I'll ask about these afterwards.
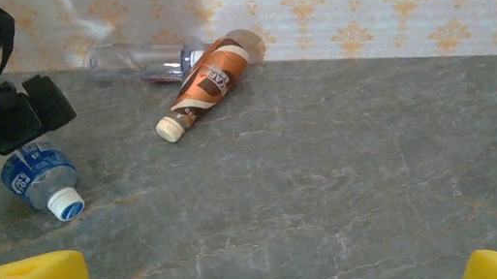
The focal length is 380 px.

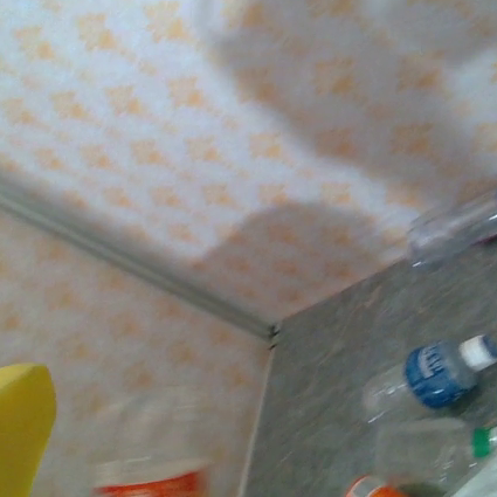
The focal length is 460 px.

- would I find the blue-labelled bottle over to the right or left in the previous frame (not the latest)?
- left
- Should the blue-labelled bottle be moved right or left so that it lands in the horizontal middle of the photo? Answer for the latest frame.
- left
